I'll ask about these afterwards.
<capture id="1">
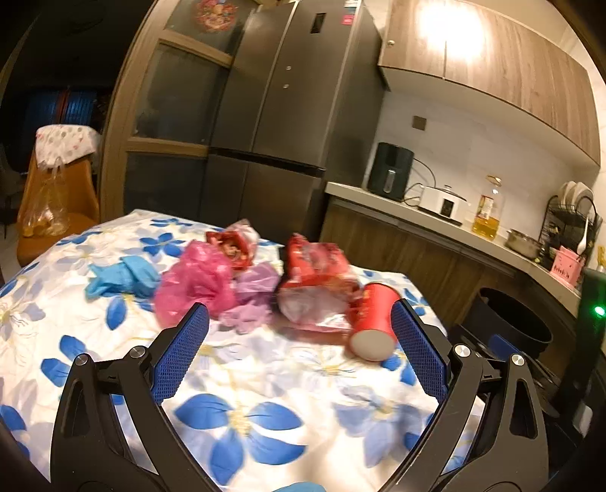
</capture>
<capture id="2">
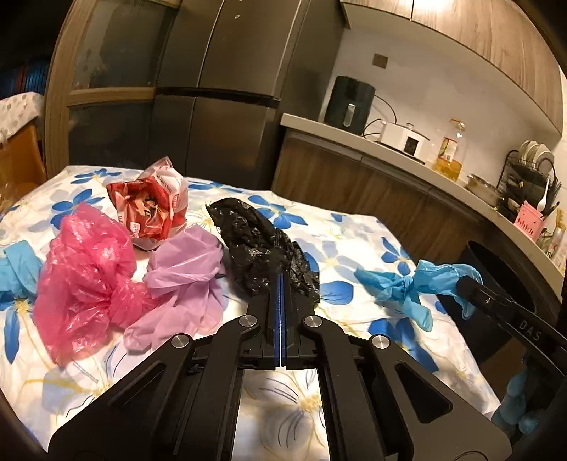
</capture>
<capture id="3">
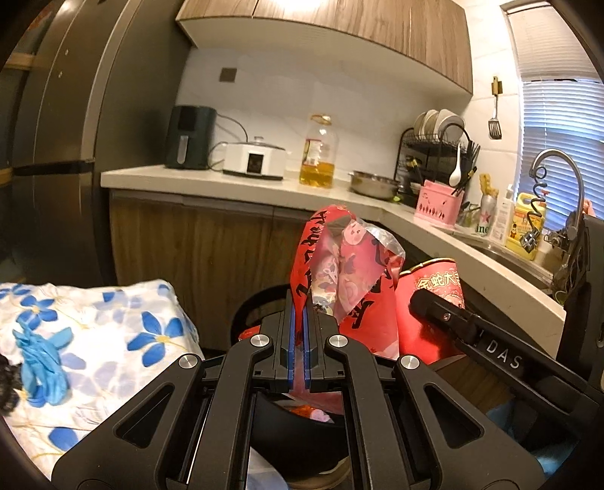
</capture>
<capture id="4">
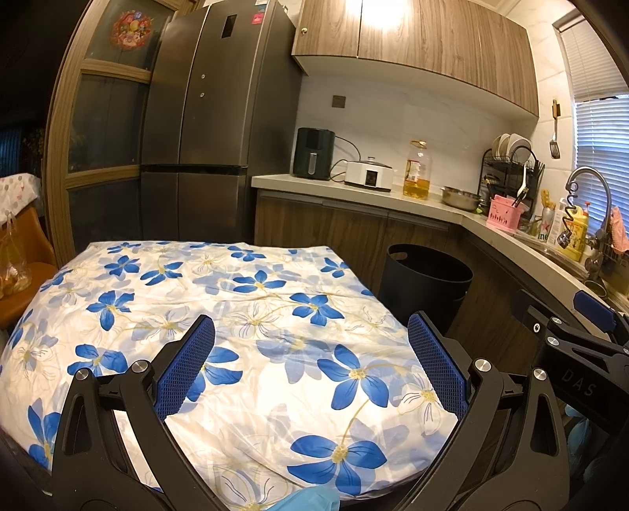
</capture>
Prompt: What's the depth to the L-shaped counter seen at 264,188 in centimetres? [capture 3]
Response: 65.8 cm

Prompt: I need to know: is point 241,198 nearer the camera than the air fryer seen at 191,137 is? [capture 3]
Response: yes

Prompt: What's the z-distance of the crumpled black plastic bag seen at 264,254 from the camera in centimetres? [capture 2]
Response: 16.3 cm

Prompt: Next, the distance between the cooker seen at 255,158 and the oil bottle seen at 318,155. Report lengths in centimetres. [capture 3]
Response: 29.0 cm

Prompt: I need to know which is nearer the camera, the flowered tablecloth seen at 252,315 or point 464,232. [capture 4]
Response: the flowered tablecloth seen at 252,315

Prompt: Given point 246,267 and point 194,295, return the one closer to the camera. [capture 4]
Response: point 194,295

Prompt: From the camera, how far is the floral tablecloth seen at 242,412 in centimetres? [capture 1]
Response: 14.8 cm

